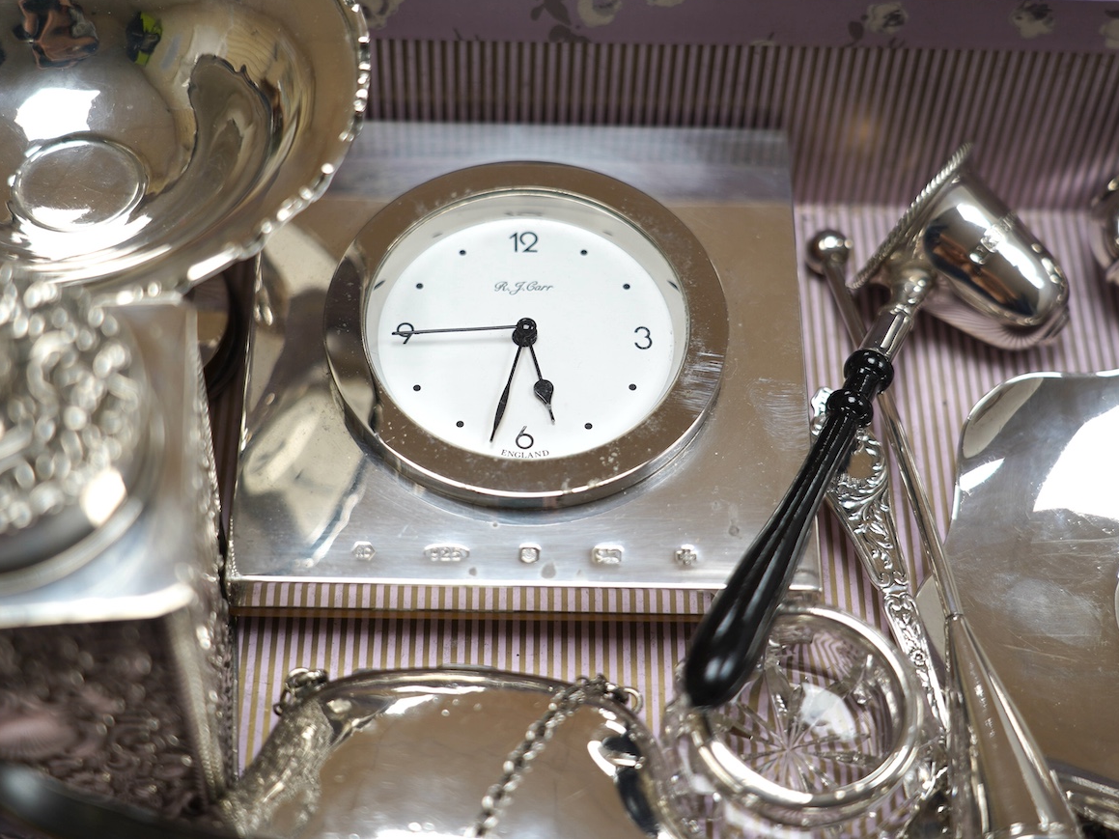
- Could a parallel gripper set to 4 centimetres close around the white clock dial seen at (525,334)?
A) Yes
B) No
- B
- Check whether the width of the silver clock base is under 16 centimetres.
A) No
B) Yes
- B
- how wide would u say the clock bezel is
A) 18.6 centimetres
B) 8.5 centimetres
- B
- How wide should I open the fingers to get around the silver mantel clock seen at (519,371)?
A) 50.0 centimetres
B) 11.5 centimetres
C) 23.9 centimetres
- B
